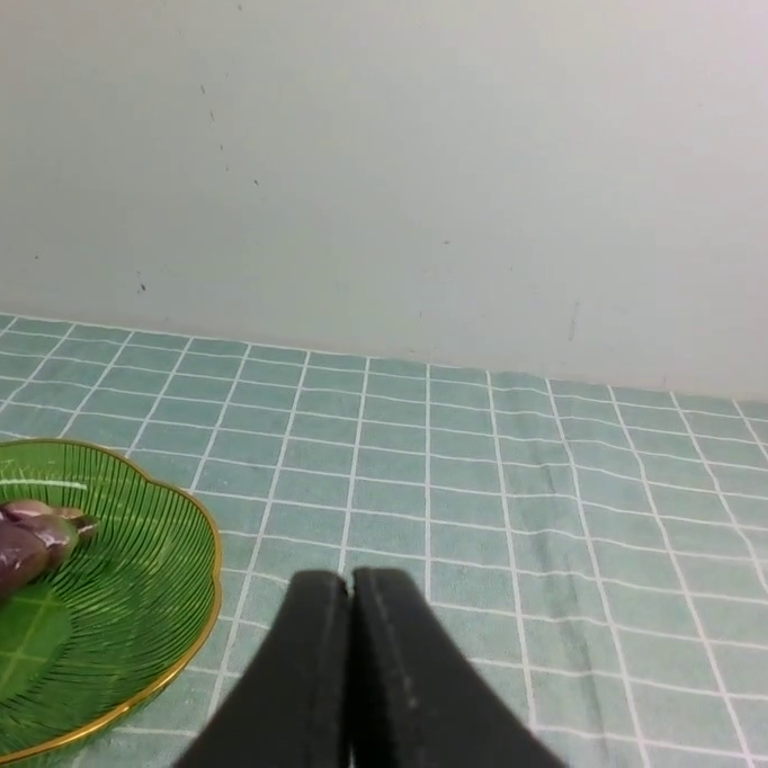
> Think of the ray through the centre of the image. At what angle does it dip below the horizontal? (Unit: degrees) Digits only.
25
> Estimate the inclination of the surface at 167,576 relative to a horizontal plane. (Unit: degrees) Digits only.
33
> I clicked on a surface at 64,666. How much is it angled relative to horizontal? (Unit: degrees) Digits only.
4
